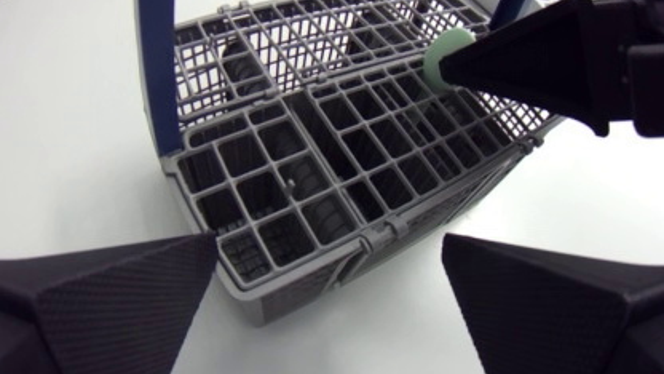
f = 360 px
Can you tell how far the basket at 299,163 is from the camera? The basket at 299,163 appears at a camera distance of 14.8 centimeters.
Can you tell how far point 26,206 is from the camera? Point 26,206 appears at a camera distance of 21.9 centimeters.
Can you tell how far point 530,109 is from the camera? Point 530,109 appears at a camera distance of 18.3 centimeters.
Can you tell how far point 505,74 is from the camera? Point 505,74 appears at a camera distance of 13.8 centimeters.
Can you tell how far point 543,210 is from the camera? Point 543,210 appears at a camera distance of 29.8 centimeters.
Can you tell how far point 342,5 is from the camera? Point 342,5 appears at a camera distance of 20.5 centimeters.
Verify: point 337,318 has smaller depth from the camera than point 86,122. Yep
